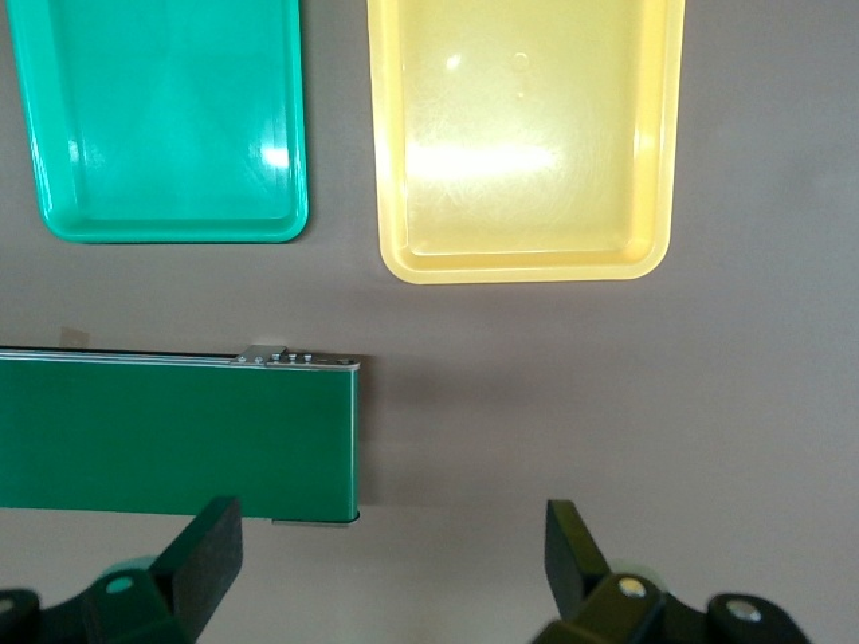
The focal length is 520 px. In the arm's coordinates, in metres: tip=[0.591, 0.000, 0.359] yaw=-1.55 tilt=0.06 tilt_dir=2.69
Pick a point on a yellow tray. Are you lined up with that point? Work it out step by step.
Yellow tray: at (526, 113)
Spot straight below the gripper: (428, 321)
Offset right in the picture ≈ 0.093 m
Offset up in the picture ≈ 0.194 m
Picture right, in the arm's axes = (cos(yaw), sin(yaw)) = (cos(-1.55), sin(-1.55)) = (0.021, -1.000)
Picture up, in the arm's axes = (-sin(yaw), cos(yaw)) = (1.000, 0.021)
Move = offset right · picture right + offset up · picture up = 0.093 · (0.021, -1.000) + 0.194 · (1.000, 0.021) = (0.196, -0.089) m
Target = tip + move = (0.591, 0.000) + (0.196, -0.089) = (0.787, -0.089) m
Distance to move = √(0.196² + (-0.089)²) = 0.215 m
Lined up (within 0.02 m)? 0.215 ≥ 0.02, so no
